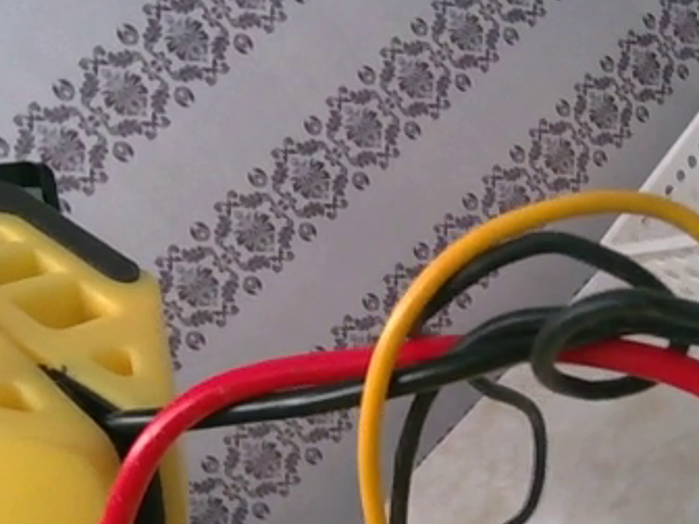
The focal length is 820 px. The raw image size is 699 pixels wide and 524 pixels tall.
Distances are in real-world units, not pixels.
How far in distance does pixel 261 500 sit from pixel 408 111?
0.330m

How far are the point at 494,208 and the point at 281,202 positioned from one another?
18.1 centimetres

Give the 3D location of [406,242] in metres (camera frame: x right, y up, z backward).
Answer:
(0.047, 0.015, -0.667)

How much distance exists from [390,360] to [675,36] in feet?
2.476

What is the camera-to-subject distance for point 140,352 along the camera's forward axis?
0.329 ft

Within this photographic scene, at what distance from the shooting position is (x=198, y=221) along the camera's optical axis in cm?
61.7

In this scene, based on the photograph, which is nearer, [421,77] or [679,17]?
[421,77]

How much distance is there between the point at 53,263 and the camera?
4.56 inches

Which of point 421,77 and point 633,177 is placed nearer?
point 421,77

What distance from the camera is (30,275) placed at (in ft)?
0.379

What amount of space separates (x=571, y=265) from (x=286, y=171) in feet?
0.855

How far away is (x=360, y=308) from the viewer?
2.156 ft

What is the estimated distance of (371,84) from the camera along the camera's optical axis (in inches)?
25.76

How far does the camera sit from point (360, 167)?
65.4 cm

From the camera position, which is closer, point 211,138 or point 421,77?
point 211,138

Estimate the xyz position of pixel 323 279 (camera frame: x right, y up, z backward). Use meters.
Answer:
(-0.020, -0.015, -0.647)

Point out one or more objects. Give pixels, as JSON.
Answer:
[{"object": "knot", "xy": [639, 329]}]

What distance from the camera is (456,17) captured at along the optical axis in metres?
0.674
